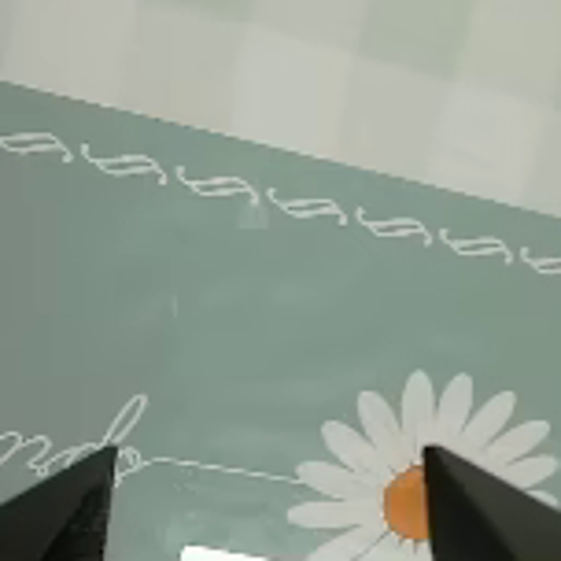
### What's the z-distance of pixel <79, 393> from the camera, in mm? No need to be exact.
~334 millimeters

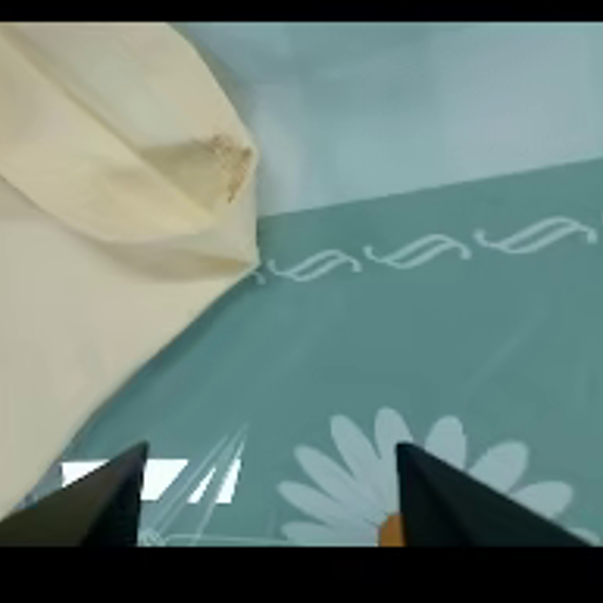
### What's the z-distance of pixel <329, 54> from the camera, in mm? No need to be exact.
~212 millimeters

